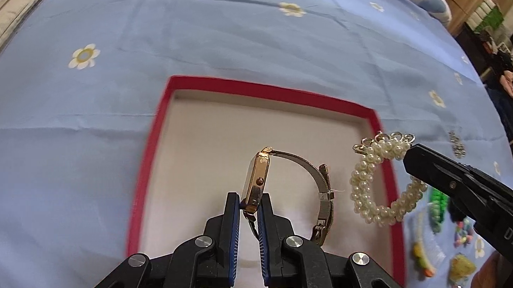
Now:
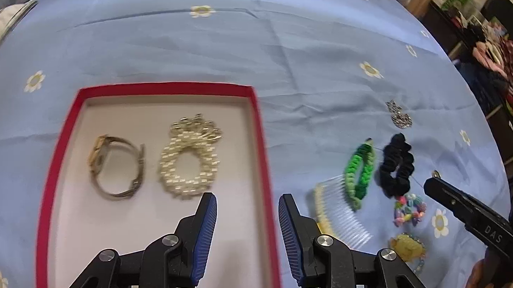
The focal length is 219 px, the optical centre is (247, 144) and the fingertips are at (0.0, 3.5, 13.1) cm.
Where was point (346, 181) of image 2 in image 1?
[432, 208]
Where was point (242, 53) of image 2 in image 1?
[345, 66]
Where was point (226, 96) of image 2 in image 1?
[348, 115]
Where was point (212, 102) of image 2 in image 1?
[332, 118]
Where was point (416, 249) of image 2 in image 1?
[472, 267]
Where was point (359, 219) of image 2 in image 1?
[437, 241]
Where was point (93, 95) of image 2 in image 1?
[188, 86]
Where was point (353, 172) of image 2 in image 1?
[437, 199]
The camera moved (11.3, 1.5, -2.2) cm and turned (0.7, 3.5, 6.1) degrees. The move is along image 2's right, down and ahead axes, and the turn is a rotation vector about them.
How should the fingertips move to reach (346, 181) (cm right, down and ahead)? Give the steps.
In image 1: (432, 208)
Lens distortion: too large to triangulate
Depth: about 21.9 cm
Right of the camera: about 10.8 cm
Down from the camera: about 4.1 cm
Offset = (right, down, depth) - fingertips = (10.8, 4.1, 21.9) - (0.0, 3.5, 13.1) = (10.8, 0.6, 8.8) cm
If I closed now, would that point be between the fingertips? no
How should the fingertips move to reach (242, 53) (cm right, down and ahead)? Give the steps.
In image 1: (345, 66)
Lens distortion: too large to triangulate
Depth: about 29.7 cm
Right of the camera: about -0.7 cm
Down from the camera: about -13.2 cm
Offset = (right, down, depth) - fingertips = (-0.7, -13.2, 29.7) - (0.0, 3.5, 13.1) = (-0.7, -16.7, 16.6) cm
If I closed now, would that point be between the fingertips? no
